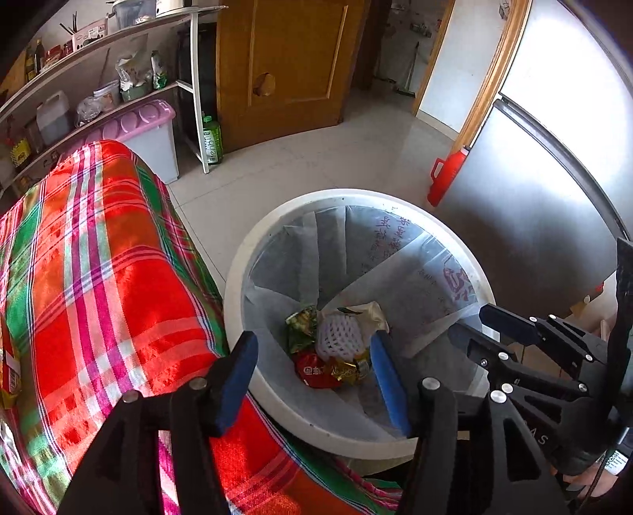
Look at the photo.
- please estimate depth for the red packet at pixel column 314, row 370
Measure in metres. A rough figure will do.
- Roughly 0.28 metres.
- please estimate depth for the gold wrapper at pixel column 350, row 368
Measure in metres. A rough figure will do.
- Roughly 0.28 metres.
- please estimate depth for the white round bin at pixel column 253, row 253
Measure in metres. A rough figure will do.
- Roughly 0.18 metres.
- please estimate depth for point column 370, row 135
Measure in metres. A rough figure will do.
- Roughly 1.35 metres.
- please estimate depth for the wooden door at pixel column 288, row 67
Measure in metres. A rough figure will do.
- Roughly 0.82 metres.
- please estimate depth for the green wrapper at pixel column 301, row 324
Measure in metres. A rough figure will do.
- Roughly 0.29 metres.
